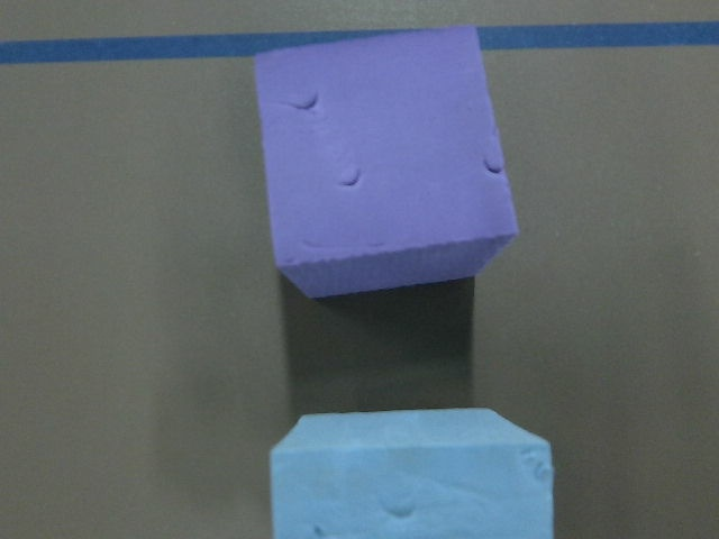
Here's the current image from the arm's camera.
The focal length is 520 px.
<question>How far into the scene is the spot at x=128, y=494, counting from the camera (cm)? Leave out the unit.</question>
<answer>17.9</answer>
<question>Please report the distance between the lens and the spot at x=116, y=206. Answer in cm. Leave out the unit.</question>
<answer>19.8</answer>
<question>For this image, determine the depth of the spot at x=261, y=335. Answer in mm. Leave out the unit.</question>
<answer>187</answer>
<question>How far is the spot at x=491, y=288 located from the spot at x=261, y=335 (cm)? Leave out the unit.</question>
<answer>8.5</answer>
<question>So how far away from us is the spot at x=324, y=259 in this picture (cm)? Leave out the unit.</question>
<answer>13.0</answer>
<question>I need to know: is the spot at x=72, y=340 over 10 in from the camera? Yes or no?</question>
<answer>No</answer>
